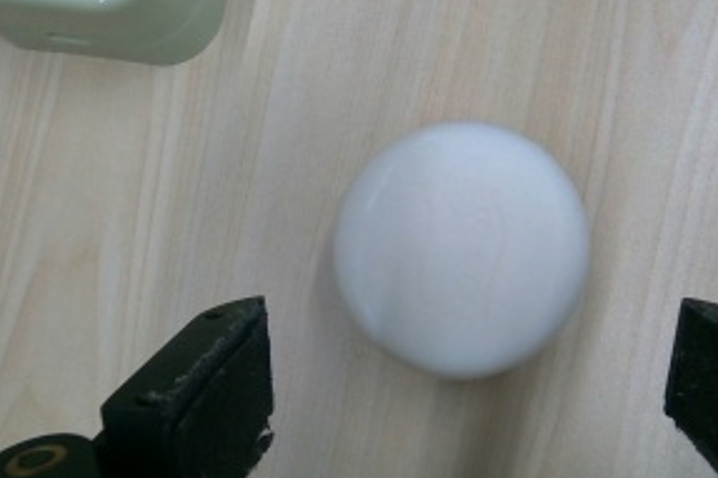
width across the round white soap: 61mm
